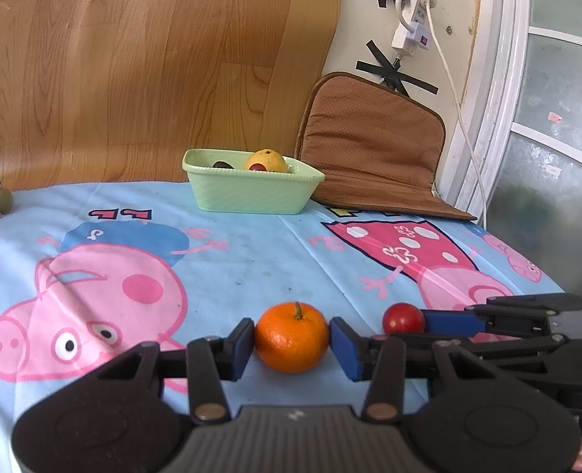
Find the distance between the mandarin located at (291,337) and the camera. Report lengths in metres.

The depth is 0.133m.

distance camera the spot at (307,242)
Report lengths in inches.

I'd say 11.5in.

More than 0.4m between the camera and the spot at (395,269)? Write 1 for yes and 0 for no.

0

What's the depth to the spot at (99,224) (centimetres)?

About 25.1cm from the camera.

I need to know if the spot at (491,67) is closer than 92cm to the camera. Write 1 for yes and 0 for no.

1

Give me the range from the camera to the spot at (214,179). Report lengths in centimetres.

Looks like 29.9cm.

